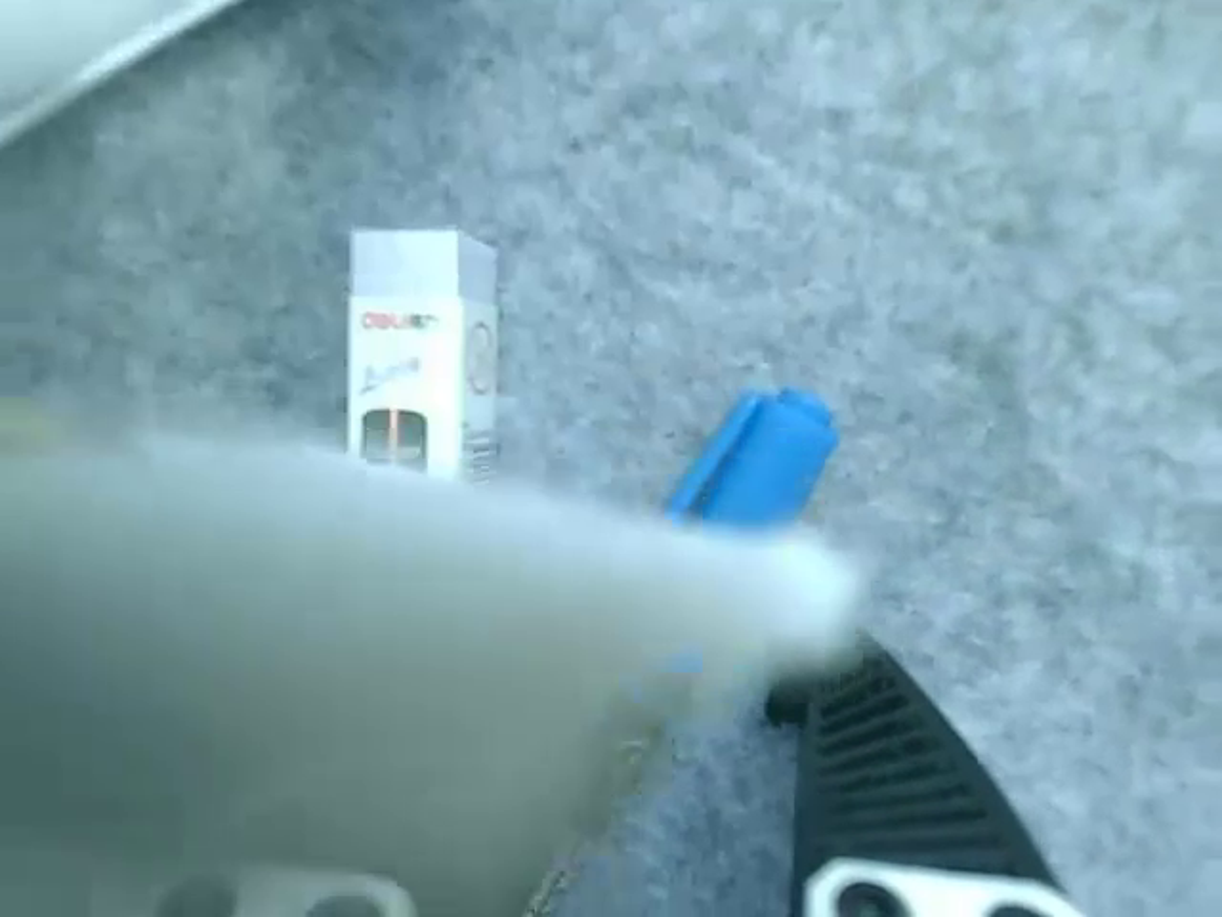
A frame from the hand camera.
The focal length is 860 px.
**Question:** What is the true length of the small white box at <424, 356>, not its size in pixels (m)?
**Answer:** 0.031 m

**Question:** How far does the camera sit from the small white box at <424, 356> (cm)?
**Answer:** 11.1 cm

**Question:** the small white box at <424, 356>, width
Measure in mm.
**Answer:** 20 mm

